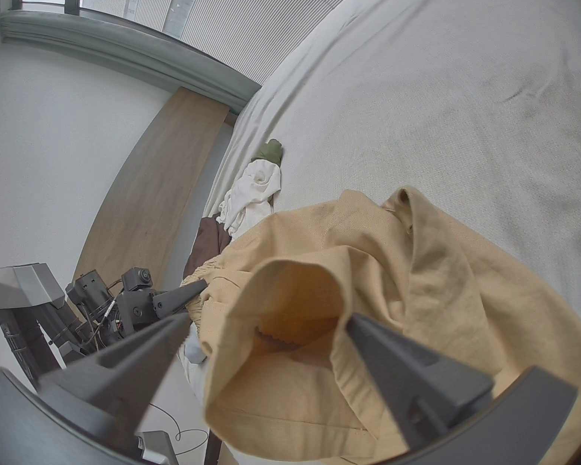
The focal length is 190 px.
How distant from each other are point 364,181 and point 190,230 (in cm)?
88.0

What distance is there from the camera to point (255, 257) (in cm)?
22.7

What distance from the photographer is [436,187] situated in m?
0.147

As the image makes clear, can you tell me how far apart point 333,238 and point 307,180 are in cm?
16.4

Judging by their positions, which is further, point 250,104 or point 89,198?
point 250,104

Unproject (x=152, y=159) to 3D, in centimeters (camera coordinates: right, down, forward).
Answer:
(-70.3, -36.9, 79.6)

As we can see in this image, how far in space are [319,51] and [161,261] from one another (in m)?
1.009

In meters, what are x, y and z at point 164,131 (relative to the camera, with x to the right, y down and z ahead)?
(-0.696, -0.561, 0.853)

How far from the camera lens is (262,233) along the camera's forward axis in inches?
9.60

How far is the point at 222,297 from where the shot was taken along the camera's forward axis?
172 millimetres

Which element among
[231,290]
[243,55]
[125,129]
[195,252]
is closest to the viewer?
[231,290]

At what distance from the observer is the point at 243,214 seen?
372mm

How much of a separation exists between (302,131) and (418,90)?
0.776 feet

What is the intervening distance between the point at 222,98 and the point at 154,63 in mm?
509

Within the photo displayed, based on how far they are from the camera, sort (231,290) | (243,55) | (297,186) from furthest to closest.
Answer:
(243,55) → (297,186) → (231,290)

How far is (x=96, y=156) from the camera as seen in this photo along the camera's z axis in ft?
2.127

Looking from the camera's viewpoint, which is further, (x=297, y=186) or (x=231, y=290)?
(x=297, y=186)

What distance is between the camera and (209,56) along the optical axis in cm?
86.1

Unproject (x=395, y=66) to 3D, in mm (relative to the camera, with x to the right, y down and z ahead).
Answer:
(160, -233, 205)

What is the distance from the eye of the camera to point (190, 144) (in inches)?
36.81

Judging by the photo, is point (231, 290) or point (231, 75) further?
point (231, 75)

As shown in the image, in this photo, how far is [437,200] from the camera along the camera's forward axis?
145 millimetres

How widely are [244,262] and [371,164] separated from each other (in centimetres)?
18.8
